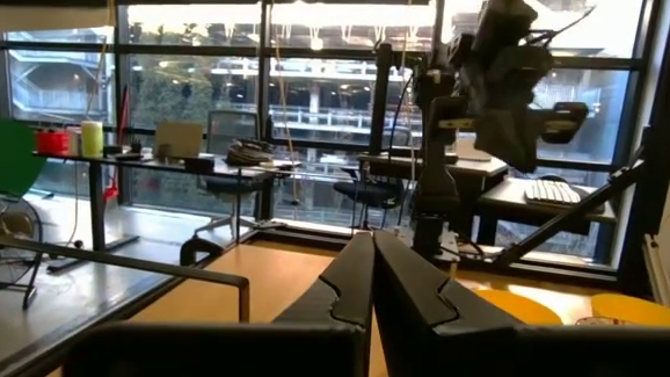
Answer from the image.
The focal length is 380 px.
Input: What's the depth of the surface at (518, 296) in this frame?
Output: 0.53 metres.
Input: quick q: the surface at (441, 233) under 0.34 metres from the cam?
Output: No.
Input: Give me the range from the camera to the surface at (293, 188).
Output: 3.21 metres.
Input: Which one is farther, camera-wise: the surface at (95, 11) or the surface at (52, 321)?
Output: The surface at (95, 11).
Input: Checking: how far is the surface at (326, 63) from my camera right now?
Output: 3.20 metres.
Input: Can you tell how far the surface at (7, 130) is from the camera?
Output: 3.04 metres.
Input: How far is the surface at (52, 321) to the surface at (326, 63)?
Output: 2.57 metres.
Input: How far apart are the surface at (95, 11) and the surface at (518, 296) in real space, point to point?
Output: 3.84 metres.
